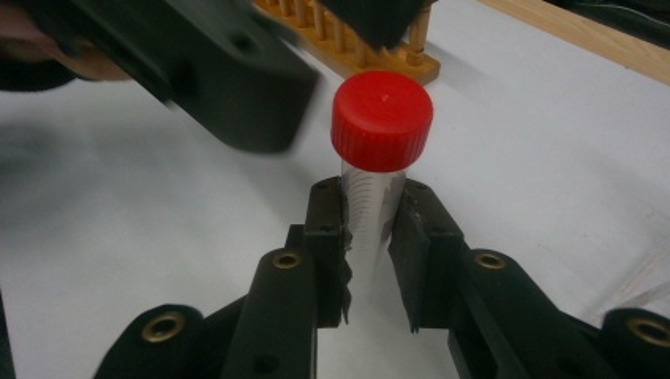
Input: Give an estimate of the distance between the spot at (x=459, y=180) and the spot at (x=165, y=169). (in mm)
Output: 221 mm
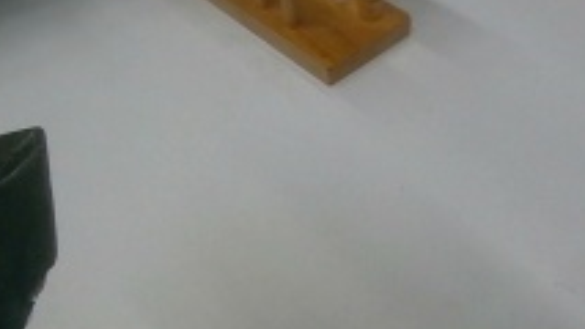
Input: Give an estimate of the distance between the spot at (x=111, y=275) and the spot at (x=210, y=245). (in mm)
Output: 46 mm
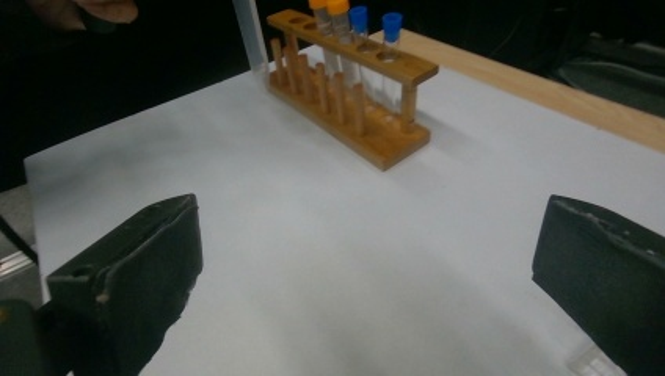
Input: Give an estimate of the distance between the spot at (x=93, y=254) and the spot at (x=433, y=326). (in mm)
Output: 212 mm
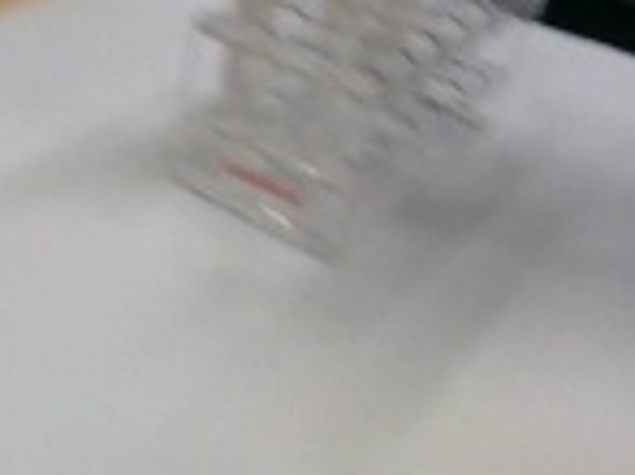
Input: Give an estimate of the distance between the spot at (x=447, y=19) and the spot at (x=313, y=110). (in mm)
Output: 85 mm
